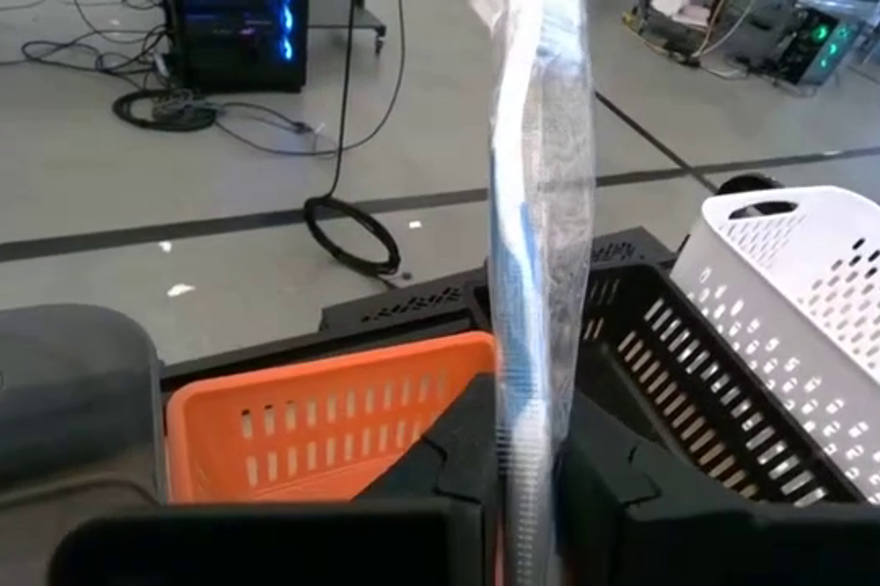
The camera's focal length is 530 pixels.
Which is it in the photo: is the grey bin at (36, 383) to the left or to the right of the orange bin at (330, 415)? left
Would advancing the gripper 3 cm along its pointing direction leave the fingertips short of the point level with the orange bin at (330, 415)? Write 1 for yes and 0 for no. 1
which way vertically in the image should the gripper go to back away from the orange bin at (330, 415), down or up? up
